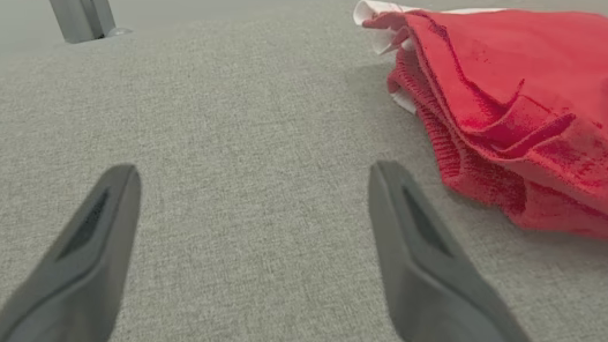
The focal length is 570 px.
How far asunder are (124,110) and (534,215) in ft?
0.707

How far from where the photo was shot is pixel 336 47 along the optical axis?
0.361 metres

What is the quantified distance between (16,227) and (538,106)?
213 mm

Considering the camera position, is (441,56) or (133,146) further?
(133,146)

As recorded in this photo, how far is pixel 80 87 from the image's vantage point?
0.343m

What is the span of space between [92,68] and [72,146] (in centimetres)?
10.1

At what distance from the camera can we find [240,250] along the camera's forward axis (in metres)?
0.226

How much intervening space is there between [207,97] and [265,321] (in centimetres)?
15.5

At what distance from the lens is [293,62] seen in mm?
345

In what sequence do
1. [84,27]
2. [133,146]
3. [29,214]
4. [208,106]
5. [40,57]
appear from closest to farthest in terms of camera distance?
[29,214]
[133,146]
[208,106]
[40,57]
[84,27]

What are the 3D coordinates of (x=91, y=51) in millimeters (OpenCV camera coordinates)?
(-157, -88, 401)

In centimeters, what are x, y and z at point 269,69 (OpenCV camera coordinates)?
(-2.2, -6.1, 33.9)

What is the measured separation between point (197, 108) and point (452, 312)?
0.249 m

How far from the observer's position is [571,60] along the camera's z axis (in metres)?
0.263

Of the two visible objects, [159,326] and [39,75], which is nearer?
[159,326]

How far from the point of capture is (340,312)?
204mm

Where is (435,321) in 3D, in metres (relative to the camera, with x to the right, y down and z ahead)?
(0.018, 0.020, 0.081)

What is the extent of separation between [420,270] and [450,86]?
0.149 m

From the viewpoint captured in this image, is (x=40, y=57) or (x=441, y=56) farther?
(x=40, y=57)

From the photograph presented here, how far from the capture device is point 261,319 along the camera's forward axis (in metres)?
0.203

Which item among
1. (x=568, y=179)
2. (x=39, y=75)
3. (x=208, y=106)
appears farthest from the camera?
(x=39, y=75)

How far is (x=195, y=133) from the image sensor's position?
11.37 inches

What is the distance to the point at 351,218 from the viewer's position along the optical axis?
237mm
